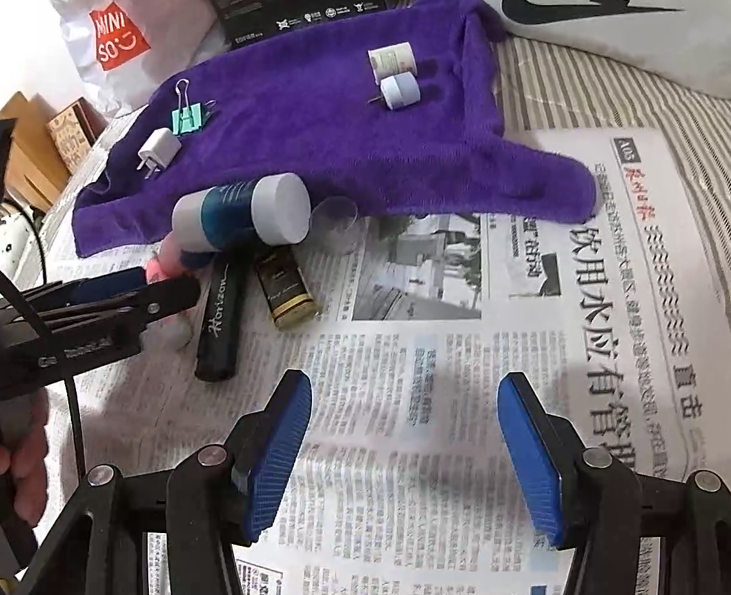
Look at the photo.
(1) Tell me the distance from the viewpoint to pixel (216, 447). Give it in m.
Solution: About 0.081 meters
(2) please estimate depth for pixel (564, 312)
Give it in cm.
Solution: About 15.5 centimeters
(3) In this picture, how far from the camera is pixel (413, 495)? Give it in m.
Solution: About 0.133 meters
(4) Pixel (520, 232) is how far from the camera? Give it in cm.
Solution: About 18.1 centimeters
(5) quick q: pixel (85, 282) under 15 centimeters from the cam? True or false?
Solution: False
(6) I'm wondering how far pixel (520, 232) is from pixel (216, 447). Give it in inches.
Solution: About 6.4 inches
